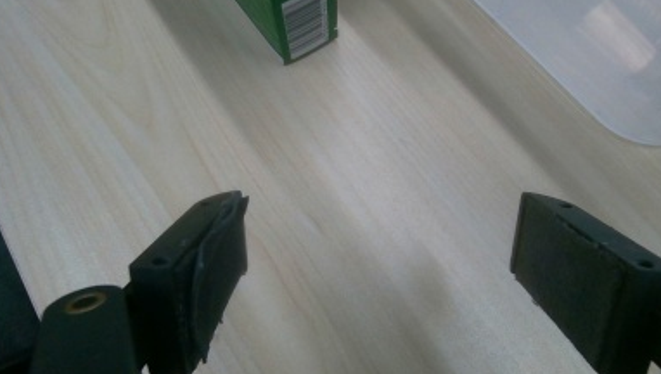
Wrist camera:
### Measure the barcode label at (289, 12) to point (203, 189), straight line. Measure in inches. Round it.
3

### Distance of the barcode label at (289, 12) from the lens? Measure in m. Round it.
0.14

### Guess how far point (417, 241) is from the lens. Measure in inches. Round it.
5

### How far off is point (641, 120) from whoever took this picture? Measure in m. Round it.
0.16

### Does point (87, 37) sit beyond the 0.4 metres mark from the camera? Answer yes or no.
No.

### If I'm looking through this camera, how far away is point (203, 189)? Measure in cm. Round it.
14

